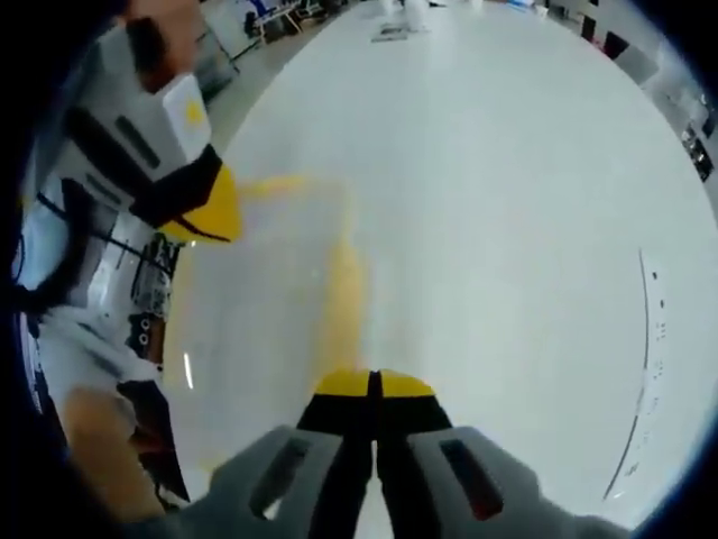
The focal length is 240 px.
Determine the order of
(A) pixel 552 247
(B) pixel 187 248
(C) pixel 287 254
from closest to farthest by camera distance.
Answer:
(A) pixel 552 247, (C) pixel 287 254, (B) pixel 187 248

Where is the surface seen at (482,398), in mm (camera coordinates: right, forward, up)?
(76, 131, -88)

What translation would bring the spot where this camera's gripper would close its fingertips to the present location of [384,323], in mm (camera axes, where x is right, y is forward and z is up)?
(-2, 33, 18)

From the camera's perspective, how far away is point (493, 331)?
0.14 meters

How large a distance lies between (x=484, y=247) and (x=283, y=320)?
0.17 metres

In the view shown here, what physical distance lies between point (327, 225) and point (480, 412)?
0.19m

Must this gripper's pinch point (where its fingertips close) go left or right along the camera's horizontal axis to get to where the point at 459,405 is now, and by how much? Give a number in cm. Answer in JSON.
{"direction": "right", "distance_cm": 4.8}

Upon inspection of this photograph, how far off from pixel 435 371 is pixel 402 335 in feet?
0.11

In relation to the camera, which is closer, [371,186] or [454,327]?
[454,327]

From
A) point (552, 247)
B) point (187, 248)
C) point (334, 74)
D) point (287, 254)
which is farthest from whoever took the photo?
point (334, 74)

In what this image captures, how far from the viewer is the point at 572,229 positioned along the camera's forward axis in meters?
0.14

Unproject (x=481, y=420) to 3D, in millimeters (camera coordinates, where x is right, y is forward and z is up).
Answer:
(76, 126, -104)

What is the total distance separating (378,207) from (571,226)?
0.17 m

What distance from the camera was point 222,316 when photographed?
197mm

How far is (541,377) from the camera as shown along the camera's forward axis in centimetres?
12.3

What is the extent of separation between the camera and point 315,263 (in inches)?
7.39

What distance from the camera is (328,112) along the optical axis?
25.5 cm

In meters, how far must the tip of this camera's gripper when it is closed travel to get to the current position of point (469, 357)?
0.06

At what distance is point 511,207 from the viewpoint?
16.4cm

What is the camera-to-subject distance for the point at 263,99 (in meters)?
0.33

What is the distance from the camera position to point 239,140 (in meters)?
0.30

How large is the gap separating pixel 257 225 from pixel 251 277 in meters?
0.06

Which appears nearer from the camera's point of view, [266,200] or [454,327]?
[454,327]

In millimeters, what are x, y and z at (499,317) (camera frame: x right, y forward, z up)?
(89, 144, -33)

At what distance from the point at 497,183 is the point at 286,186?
202 millimetres

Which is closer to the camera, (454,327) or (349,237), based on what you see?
(454,327)

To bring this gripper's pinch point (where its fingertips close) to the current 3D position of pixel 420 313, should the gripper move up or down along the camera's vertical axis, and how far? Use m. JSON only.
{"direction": "up", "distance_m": 0.025}
